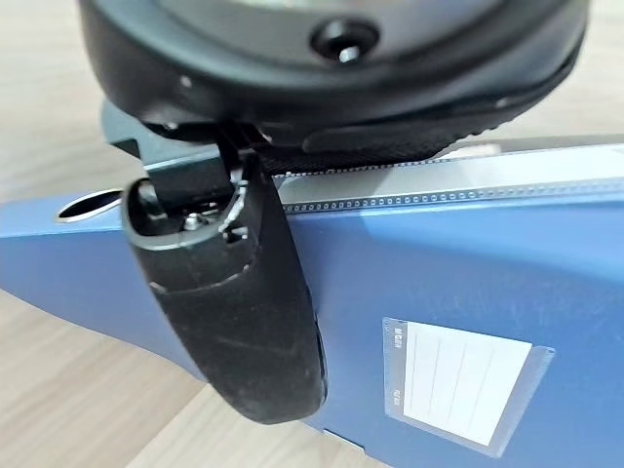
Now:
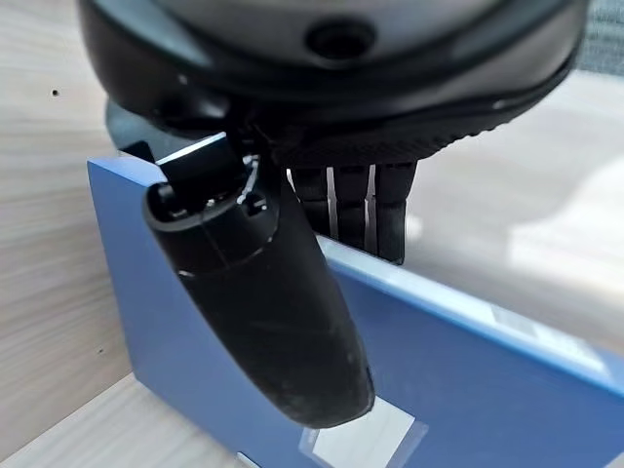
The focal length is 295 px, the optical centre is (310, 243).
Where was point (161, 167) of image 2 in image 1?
on the gripper
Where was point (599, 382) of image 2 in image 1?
out of view
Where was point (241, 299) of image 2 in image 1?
on the gripper
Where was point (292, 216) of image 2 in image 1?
on the gripper
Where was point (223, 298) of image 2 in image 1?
on the gripper
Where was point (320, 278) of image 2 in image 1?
on the gripper
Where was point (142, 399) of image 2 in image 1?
hidden
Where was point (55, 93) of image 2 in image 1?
hidden
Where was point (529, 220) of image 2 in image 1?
out of view
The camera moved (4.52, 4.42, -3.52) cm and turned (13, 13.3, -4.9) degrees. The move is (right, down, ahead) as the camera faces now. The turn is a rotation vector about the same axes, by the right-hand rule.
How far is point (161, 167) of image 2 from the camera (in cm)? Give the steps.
Same point in image 1: it moves with the camera, so can't triangulate
Estimated depth ~ 5.4 cm
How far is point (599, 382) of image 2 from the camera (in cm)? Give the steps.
Same point in image 1: out of view, so can't triangulate
Estimated depth ~ 8.1 cm
